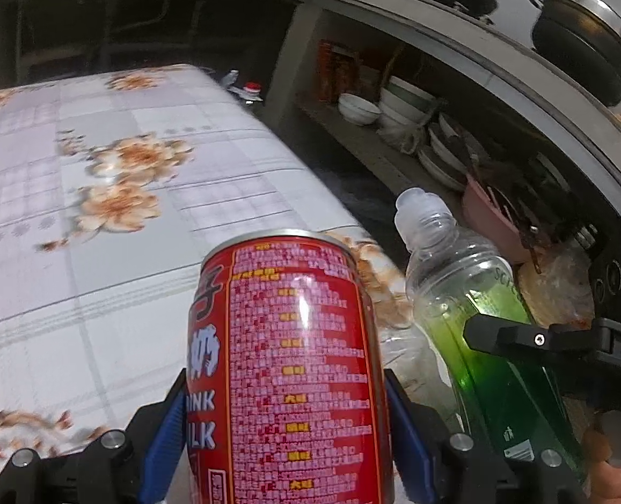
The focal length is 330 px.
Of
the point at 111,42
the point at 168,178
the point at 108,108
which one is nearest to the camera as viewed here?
the point at 168,178

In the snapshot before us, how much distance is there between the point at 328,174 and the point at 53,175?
1135 millimetres

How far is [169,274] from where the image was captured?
21.7cm

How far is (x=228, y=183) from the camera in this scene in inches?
12.39

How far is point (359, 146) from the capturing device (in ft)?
2.863

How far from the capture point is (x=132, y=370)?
160 mm

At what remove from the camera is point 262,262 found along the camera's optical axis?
0.092m

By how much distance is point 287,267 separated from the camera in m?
0.092

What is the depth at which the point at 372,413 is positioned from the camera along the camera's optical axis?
78 mm

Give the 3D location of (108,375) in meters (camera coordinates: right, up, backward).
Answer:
(-0.114, -0.067, -0.152)

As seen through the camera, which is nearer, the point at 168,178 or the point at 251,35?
the point at 168,178

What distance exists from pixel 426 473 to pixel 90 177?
13.04 inches

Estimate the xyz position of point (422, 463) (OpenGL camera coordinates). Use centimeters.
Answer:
(2.9, -5.0, -6.5)

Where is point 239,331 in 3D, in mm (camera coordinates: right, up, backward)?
(-18, -20, -82)

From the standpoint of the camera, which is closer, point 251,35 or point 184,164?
point 184,164

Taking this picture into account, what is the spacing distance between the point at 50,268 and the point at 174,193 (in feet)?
0.431

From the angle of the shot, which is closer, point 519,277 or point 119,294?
point 119,294

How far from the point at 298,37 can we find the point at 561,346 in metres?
1.078

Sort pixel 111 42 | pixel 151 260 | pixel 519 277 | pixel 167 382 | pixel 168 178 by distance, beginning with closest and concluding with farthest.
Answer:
pixel 167 382, pixel 151 260, pixel 168 178, pixel 519 277, pixel 111 42

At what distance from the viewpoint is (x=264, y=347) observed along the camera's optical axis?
79mm

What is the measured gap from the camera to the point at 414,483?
0.215 feet

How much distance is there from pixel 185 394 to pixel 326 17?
106.5cm

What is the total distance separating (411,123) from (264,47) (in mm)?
876
